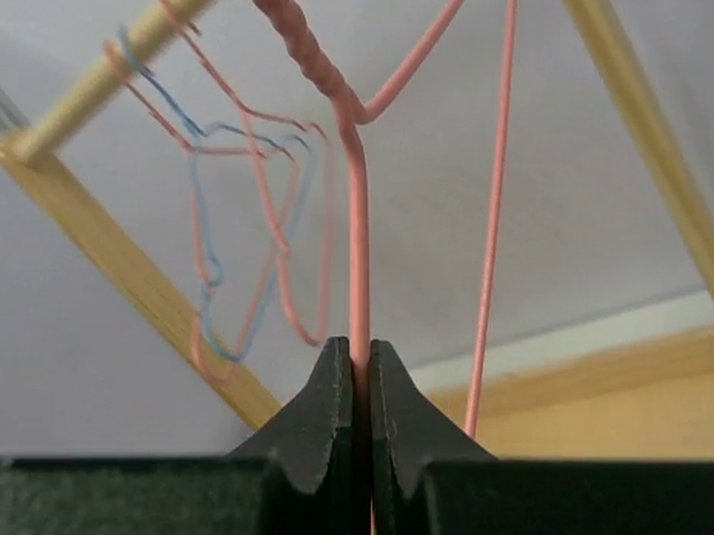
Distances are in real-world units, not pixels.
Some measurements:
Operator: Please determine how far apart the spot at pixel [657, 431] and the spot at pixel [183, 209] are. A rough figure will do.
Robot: 73 cm
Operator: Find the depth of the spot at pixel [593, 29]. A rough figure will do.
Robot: 34 cm
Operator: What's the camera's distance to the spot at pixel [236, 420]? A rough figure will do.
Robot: 115 cm
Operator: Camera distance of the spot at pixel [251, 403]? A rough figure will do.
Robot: 72 cm
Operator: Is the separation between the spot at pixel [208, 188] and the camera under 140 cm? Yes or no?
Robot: yes
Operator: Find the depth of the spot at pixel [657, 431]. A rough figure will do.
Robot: 57 cm
